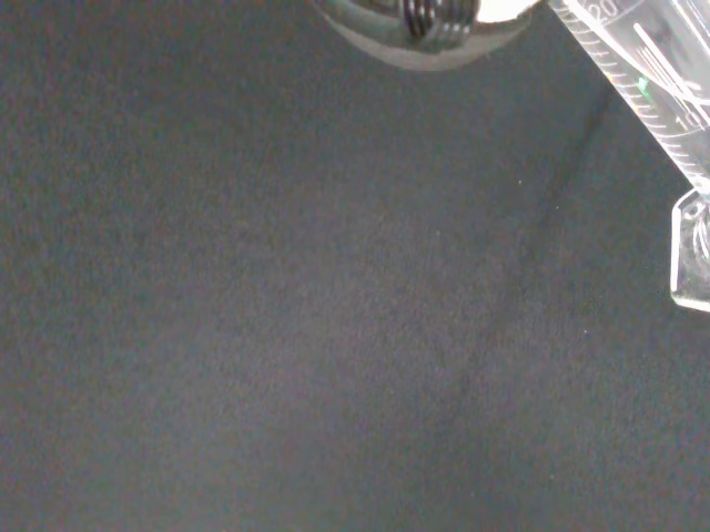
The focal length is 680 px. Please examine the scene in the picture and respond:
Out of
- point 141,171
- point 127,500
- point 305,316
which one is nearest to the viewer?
point 141,171

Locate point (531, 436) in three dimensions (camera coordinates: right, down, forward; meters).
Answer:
(0.081, 0.080, 0.320)

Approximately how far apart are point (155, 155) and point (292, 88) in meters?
0.063

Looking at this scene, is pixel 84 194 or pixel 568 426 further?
pixel 568 426

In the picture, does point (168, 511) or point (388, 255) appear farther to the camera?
point (168, 511)

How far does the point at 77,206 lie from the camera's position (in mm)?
285

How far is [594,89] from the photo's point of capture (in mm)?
272

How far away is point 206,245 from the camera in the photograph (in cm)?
29.0

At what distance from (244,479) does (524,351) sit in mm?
145

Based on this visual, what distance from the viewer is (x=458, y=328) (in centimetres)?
30.3

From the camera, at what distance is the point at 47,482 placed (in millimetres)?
324

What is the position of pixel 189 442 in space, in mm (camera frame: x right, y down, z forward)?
(-79, 82, 318)

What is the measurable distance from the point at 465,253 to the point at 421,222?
2.4 cm

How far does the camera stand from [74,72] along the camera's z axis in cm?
26.8

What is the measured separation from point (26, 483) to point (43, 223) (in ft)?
0.425

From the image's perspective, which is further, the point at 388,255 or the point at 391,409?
the point at 391,409

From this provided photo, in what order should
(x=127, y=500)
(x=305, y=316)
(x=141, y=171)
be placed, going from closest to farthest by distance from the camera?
1. (x=141, y=171)
2. (x=305, y=316)
3. (x=127, y=500)

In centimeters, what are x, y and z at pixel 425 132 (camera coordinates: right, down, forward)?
(2.7, -5.5, 27.7)

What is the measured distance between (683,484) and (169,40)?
30.7 cm

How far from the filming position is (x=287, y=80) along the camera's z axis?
0.886 ft

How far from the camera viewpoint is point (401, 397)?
31.3 cm

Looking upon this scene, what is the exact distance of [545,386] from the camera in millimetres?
312

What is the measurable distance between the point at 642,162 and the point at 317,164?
5.27 inches
